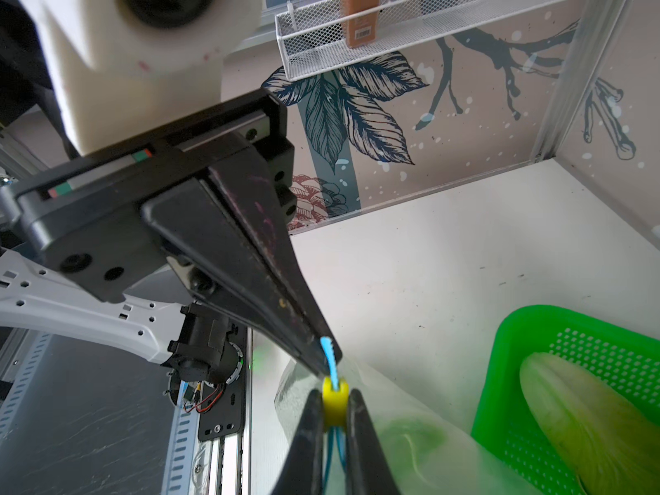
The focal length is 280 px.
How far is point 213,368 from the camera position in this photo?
1.299 ft

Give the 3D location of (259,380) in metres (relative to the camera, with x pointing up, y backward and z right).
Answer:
(-0.209, -0.474, -0.119)

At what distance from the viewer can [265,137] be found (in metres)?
0.131

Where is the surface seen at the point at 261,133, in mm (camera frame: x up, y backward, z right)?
(49, -128, -31)

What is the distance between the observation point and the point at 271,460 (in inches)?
15.86

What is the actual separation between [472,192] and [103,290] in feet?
2.155

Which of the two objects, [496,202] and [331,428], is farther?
[496,202]

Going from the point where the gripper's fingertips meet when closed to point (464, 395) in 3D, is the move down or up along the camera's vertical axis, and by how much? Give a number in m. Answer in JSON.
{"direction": "down", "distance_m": 0.146}

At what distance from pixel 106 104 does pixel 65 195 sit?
1.12 inches

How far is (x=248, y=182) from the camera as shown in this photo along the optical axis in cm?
10.2

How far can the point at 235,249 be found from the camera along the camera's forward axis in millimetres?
94

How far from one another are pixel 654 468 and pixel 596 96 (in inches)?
23.41

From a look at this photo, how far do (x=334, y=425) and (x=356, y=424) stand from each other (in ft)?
0.038

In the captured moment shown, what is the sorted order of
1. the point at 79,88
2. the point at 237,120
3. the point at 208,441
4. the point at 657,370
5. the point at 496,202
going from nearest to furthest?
the point at 79,88, the point at 237,120, the point at 657,370, the point at 208,441, the point at 496,202

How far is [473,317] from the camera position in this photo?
455 millimetres

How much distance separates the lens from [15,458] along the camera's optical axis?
48.0 centimetres

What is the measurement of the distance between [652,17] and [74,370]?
3.828 ft

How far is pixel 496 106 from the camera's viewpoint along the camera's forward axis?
1.905ft

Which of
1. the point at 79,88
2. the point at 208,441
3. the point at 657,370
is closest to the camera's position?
the point at 79,88

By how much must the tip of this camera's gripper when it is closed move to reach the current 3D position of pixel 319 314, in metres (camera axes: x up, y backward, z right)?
(0.027, -0.006, -0.005)

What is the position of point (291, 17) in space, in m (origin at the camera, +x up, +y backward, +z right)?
(0.295, -0.378, -0.053)

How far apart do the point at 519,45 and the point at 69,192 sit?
0.682 meters

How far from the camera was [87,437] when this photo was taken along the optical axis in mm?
476

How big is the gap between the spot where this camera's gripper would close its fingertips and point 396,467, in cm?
13.5

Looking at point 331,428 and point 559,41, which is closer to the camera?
point 331,428

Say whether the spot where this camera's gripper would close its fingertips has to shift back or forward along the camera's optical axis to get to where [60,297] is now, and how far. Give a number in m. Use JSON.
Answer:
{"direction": "forward", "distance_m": 0.213}
